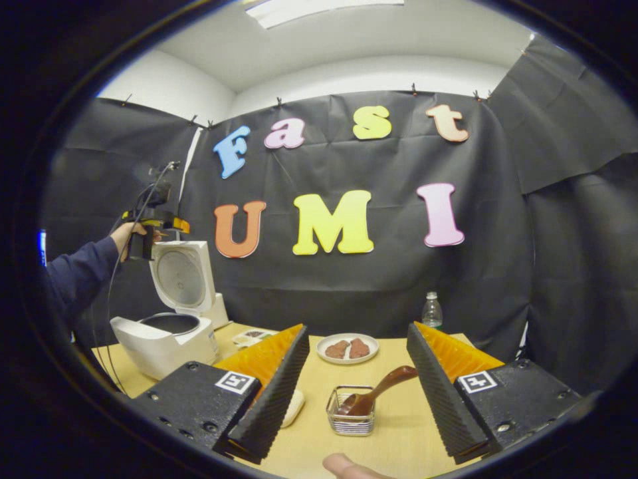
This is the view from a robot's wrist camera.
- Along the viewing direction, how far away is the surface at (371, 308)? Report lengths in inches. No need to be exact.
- Roughly 32 inches.
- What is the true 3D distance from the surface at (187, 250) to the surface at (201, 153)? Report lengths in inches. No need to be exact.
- About 41 inches, straight-line.
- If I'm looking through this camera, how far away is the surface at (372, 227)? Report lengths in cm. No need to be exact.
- It's 87 centimeters away.
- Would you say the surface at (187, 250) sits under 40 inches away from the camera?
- yes
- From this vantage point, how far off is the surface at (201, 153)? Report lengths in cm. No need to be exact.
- Looks like 118 centimeters.
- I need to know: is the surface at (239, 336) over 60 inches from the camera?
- no
